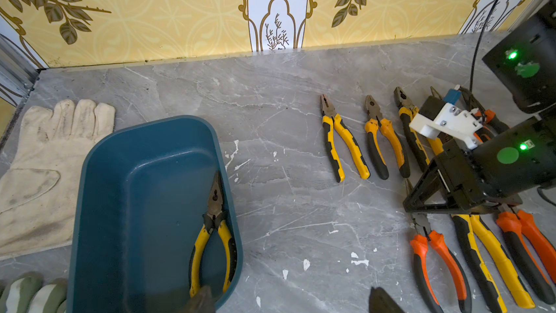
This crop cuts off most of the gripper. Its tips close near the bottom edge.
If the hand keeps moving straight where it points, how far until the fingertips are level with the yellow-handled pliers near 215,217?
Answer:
~17.3cm
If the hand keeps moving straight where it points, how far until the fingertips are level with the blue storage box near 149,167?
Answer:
~24.2cm
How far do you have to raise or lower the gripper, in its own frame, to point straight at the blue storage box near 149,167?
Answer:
down 5.5cm
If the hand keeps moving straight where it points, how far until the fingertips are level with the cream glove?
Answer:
~19.0cm
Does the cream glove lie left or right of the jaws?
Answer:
left
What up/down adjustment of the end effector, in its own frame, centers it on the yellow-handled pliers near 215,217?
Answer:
down 9.0cm
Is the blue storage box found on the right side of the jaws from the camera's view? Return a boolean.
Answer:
false
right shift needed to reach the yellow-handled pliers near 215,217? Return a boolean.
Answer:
false
